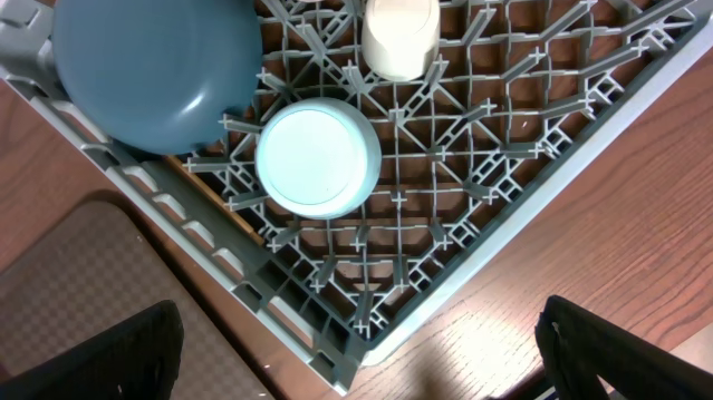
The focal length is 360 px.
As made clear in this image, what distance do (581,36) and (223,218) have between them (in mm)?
411

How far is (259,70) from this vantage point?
0.344 meters

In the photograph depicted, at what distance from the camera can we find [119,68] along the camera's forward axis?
12.31 inches

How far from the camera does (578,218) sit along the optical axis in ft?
1.269

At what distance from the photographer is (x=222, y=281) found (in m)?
0.326

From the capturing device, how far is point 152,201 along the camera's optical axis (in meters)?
0.333

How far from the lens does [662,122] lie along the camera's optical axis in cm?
36.8

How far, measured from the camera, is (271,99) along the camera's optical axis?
39.2 cm

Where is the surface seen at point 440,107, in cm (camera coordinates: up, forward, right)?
(9.6, 37.5, 8.7)

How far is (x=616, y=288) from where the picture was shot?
1.283 feet

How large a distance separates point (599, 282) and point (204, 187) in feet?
1.449

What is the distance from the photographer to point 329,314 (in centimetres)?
40.7

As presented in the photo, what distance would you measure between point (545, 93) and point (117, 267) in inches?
20.80

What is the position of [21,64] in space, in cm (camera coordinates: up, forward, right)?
(13.2, 34.5, -32.4)

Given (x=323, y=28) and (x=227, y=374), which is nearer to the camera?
(x=323, y=28)

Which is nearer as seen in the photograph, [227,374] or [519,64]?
[519,64]

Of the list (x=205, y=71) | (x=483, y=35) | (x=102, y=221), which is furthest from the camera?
(x=102, y=221)

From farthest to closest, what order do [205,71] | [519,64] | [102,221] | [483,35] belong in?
1. [102,221]
2. [483,35]
3. [519,64]
4. [205,71]

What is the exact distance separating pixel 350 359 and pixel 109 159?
30.6 centimetres

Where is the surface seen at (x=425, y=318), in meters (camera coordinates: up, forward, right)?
(-0.125, 0.385, 0.073)

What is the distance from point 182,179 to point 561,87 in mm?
410

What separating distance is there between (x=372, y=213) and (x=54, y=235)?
40.0 centimetres

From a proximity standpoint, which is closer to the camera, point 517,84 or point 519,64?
point 519,64
